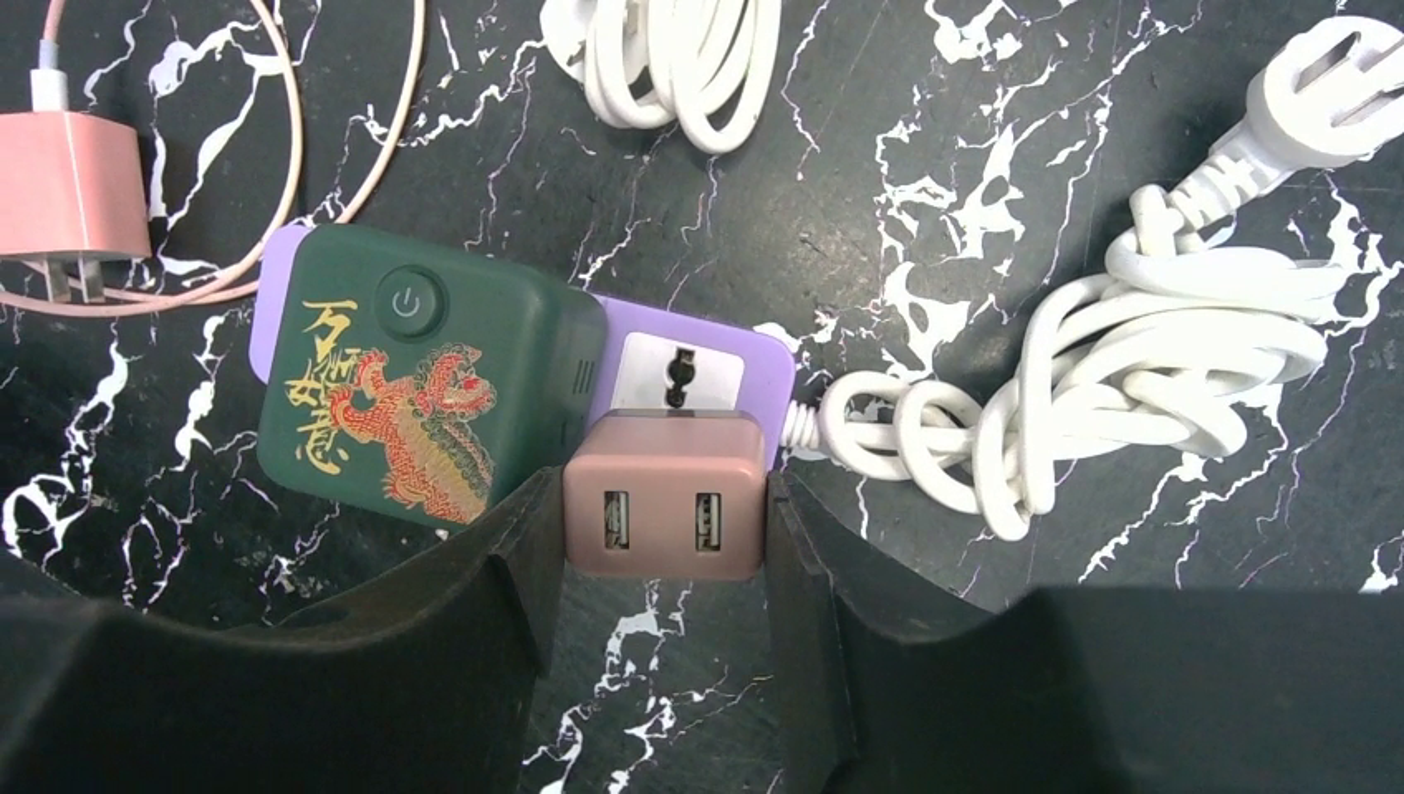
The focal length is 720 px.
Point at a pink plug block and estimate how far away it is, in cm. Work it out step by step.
Position in the image: (70, 164)
Endpoints: (75, 113), (75, 258)
Size in the image = 258 - 113 = 145 px
Physical size ≈ 4.4 cm
Depth = focal length · physical size / size in the image = 720 · 4.4 / 145 = 21.8 cm
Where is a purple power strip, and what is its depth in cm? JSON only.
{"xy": [762, 368], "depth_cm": 19.6}
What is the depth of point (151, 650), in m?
0.039
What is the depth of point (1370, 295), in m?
0.205
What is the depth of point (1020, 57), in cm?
20.8
